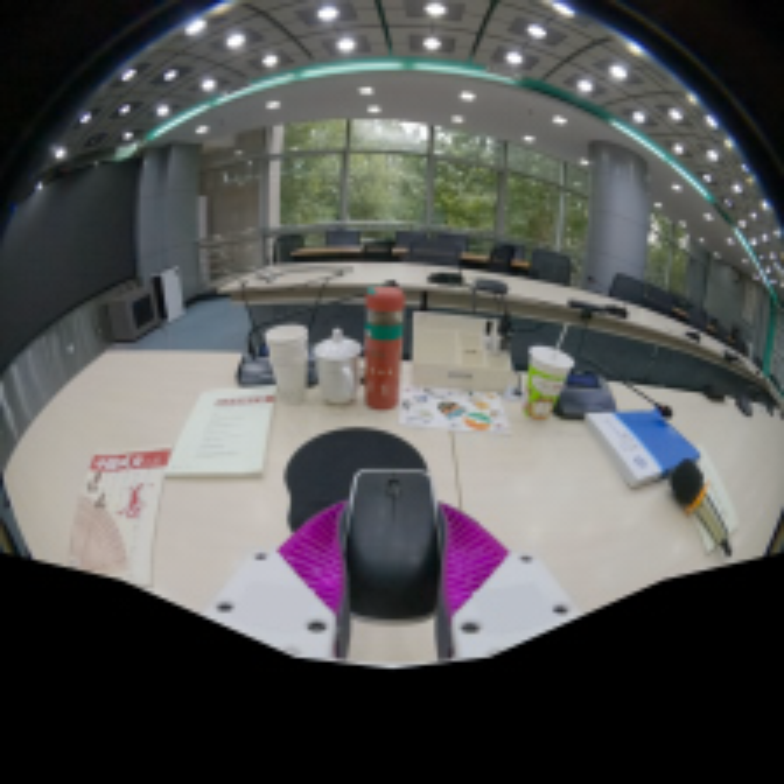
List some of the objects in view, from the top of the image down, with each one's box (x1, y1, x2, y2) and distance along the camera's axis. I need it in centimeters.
- red thermos bottle: [364, 287, 406, 410]; 48.5 cm
- beige box: [413, 312, 514, 392]; 67.7 cm
- white lidded mug: [315, 329, 360, 406]; 52.8 cm
- white paper cup: [525, 346, 574, 420]; 49.9 cm
- pale green booklet: [168, 385, 276, 476]; 48.4 cm
- colorful sticker sheet: [399, 388, 511, 434]; 59.6 cm
- black mouse pad: [284, 427, 427, 532]; 42.8 cm

